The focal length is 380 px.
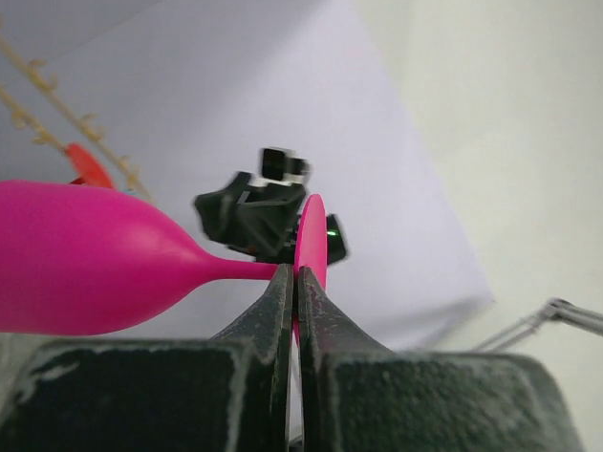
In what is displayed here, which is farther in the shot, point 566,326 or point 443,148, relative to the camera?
point 566,326

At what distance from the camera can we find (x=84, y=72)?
81.4 cm

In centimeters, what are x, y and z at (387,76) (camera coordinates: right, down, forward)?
(19.9, -34.5, 86.5)

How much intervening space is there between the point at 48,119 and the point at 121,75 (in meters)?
0.19

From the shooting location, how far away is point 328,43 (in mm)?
847

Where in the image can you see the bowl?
[82,259]

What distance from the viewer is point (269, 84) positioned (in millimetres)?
839

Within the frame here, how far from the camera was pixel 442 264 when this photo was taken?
92.0 centimetres

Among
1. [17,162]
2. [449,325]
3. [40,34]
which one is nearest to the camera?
[40,34]

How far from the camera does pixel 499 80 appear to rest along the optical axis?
921 millimetres

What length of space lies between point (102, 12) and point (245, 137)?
37.9 cm

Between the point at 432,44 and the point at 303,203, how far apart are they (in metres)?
0.67

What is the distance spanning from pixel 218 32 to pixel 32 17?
1.140 feet

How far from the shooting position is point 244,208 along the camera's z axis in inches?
14.95

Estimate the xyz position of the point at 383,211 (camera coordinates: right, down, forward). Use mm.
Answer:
(194, -34, 889)

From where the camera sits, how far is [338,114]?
859 millimetres

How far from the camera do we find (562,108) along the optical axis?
94.2cm

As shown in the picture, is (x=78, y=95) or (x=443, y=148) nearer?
(x=78, y=95)
